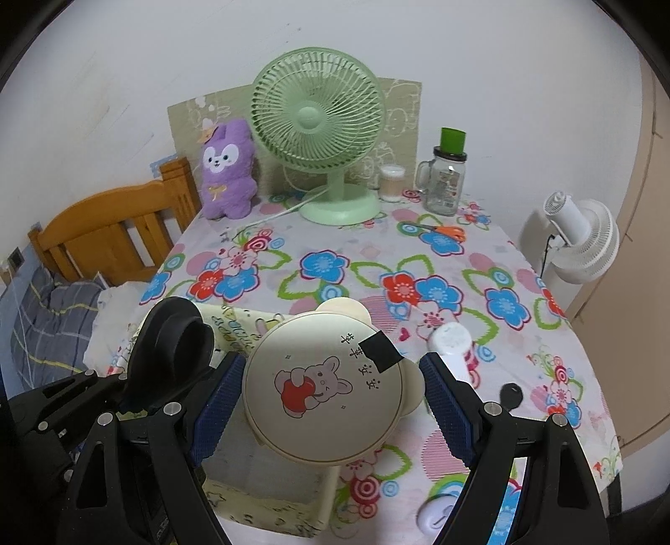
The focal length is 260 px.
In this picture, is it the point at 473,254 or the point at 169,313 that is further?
the point at 473,254

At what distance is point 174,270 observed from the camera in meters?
0.41

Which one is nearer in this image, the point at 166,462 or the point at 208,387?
the point at 166,462

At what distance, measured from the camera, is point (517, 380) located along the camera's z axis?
237 mm

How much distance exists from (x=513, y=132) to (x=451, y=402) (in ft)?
2.47

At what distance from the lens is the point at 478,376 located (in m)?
0.25

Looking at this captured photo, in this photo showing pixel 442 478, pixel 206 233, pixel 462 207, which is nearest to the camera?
pixel 442 478

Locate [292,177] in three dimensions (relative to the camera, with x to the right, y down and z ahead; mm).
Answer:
(-99, -267, 589)

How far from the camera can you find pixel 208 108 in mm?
440

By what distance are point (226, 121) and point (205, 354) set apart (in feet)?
1.85

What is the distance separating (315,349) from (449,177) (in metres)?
0.49

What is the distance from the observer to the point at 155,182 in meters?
0.51

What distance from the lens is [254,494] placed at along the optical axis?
168 millimetres

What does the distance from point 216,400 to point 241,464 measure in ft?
0.56

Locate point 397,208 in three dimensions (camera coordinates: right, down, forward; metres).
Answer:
(0.139, -0.168, 0.528)

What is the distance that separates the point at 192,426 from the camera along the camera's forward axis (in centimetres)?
6.4

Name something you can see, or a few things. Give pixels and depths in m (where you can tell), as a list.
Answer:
- cotton-swab jar [392, 182]: 0.527 m
- white hook [438, 518]
- purple plush [228, 168]: 0.465 m
- white bottle [452, 344]: 0.262 m
- cream round container [323, 390]: 0.106 m
- flowered tablecloth [335, 260]: 0.408 m

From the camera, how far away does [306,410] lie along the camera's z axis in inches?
3.96
